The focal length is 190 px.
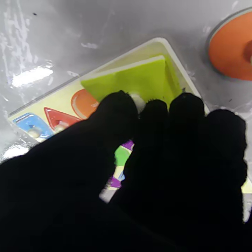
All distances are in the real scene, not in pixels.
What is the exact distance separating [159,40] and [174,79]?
0.083ft

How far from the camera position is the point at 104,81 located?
14.1 centimetres

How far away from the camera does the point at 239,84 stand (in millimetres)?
104

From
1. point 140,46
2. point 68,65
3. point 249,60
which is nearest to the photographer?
point 249,60

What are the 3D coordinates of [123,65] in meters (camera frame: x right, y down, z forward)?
(-0.001, -0.039, 0.125)

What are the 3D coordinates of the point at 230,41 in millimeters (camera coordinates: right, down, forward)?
(52, -42, 88)

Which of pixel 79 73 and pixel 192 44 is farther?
pixel 79 73

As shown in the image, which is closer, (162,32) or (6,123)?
(162,32)

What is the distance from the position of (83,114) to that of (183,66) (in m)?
0.105

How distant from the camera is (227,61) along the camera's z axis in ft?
0.313

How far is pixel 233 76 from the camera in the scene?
0.100 m

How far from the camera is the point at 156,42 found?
10.5 centimetres

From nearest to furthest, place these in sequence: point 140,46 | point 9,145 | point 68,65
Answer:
point 140,46, point 68,65, point 9,145

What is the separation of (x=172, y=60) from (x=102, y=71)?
1.97 inches

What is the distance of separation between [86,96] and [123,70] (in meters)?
0.047

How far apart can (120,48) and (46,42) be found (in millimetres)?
55

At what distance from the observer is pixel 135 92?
0.449ft

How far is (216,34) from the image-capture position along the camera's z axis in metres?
0.088

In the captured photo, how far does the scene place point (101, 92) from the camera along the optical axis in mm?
150

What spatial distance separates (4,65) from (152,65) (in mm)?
131

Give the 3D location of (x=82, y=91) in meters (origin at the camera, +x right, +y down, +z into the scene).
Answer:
(-0.034, -0.028, 0.158)

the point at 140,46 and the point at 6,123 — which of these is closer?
the point at 140,46

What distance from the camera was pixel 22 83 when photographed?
184 mm
